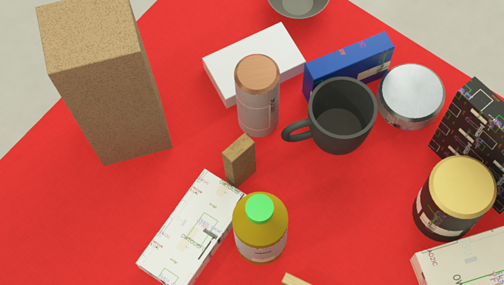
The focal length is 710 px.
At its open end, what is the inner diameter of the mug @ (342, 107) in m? 0.075m
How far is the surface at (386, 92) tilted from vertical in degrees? 90 deg
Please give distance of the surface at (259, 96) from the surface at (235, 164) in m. 0.084m
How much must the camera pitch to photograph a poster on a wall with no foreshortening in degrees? 67 deg
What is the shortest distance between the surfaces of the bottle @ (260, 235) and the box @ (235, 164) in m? 0.041m
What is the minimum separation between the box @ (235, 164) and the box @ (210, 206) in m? 0.005m
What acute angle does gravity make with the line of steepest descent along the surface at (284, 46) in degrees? 90 deg
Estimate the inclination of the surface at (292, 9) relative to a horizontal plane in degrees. 0 deg
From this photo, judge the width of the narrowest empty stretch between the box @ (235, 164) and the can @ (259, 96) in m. 0.034m
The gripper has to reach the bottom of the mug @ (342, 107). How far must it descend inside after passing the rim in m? 0.069m
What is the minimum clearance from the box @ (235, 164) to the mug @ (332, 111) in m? 0.044m
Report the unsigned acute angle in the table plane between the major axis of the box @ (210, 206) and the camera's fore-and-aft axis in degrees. 37 deg
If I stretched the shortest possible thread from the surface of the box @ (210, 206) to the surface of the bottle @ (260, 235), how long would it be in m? 0.007m
